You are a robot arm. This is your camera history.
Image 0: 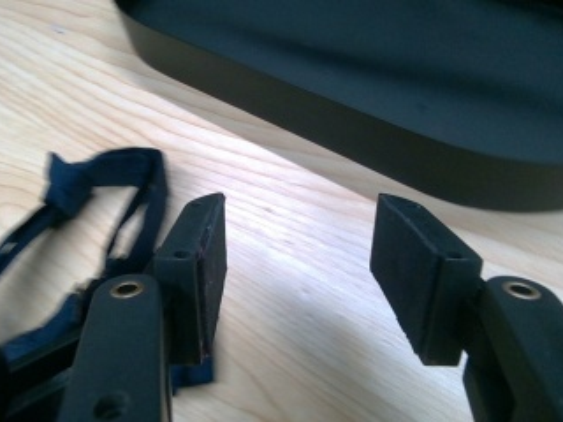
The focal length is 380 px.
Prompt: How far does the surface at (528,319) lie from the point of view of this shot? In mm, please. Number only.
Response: 62

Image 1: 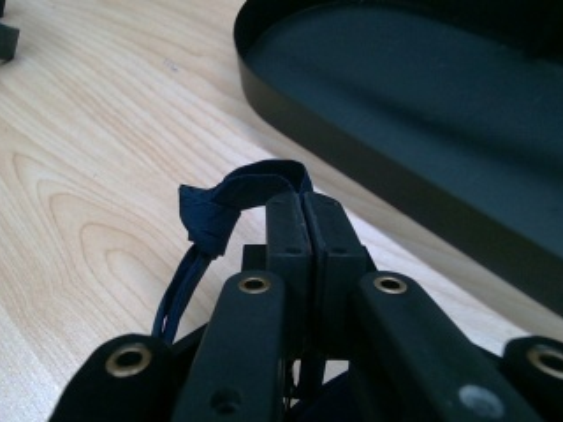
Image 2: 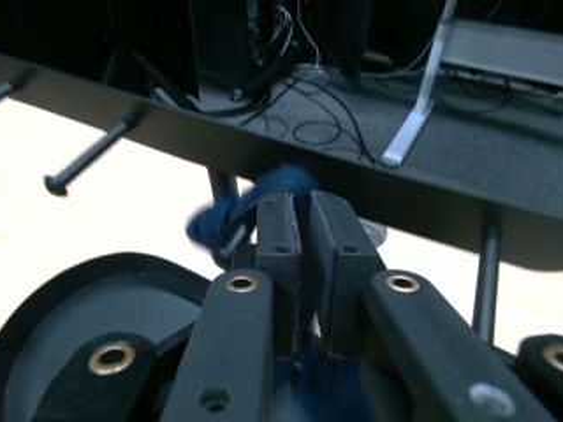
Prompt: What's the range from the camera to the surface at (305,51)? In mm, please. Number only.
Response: 1823

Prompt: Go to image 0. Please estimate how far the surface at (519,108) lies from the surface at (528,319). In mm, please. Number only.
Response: 147

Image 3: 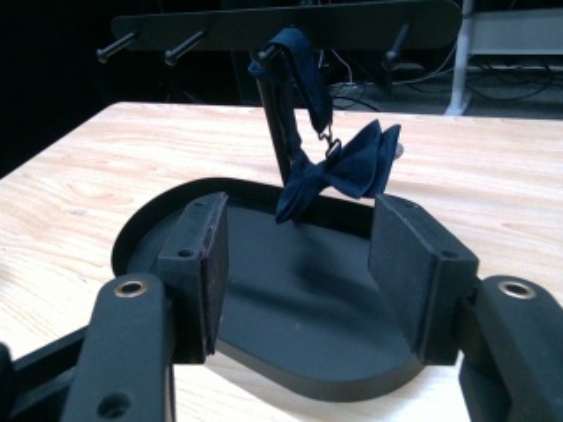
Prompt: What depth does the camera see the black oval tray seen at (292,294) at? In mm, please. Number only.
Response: 304

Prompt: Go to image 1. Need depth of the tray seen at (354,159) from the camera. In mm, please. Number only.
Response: 173

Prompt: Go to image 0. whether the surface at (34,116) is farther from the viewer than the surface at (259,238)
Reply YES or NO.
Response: YES

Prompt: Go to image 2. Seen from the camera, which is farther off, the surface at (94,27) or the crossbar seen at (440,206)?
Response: surface at (94,27)

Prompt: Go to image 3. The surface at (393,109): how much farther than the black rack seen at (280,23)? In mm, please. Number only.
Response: 1496

